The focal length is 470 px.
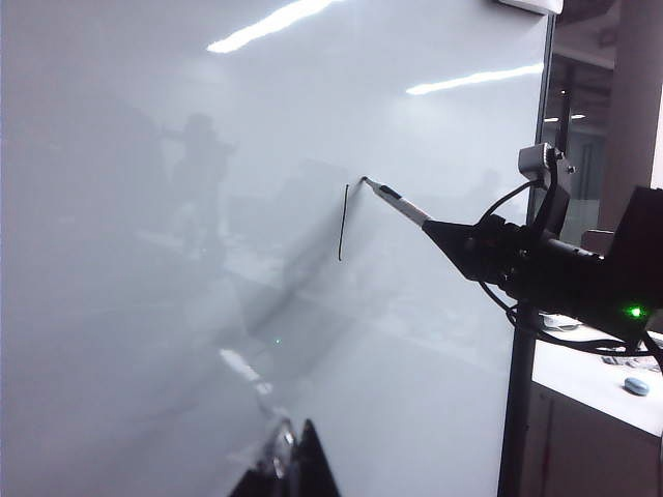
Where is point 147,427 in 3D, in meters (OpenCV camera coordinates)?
(-0.175, 0.161, 0.429)

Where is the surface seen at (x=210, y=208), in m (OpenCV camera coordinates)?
(-0.119, -0.038, 0.434)

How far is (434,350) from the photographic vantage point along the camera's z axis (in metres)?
0.629

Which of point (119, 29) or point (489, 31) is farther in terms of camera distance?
point (489, 31)

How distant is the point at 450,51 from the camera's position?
0.571 m

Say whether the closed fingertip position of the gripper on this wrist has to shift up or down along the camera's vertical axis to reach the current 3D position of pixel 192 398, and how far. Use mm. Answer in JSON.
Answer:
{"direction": "down", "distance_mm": 103}

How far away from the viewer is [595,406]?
1.079 m

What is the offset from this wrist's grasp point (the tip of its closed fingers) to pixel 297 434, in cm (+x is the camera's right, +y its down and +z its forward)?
(-3.8, 16.7, 42.8)

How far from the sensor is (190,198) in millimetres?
422

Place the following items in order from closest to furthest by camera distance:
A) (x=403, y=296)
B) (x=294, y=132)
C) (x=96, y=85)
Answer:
1. (x=96, y=85)
2. (x=294, y=132)
3. (x=403, y=296)

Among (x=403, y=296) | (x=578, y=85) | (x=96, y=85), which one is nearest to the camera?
(x=96, y=85)

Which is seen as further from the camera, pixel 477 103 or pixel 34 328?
pixel 477 103

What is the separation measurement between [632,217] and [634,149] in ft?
6.151

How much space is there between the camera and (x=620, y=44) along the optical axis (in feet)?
6.628

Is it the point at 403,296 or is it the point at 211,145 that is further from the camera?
the point at 403,296

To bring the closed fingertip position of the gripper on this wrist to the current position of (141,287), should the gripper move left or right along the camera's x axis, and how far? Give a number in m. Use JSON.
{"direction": "left", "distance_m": 0.163}

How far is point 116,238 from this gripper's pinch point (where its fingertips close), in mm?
350

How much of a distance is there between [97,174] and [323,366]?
0.301m

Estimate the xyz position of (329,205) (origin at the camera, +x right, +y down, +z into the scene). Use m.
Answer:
(-0.011, -0.048, 0.507)

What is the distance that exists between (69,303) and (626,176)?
6.875ft

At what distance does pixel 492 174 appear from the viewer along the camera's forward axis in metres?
0.646

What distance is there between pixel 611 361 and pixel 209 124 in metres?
1.369

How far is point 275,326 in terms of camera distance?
48.9 centimetres

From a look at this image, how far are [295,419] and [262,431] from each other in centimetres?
4.0

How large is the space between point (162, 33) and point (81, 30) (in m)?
0.060

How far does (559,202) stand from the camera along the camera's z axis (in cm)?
38.3

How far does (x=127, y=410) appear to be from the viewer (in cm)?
41.8
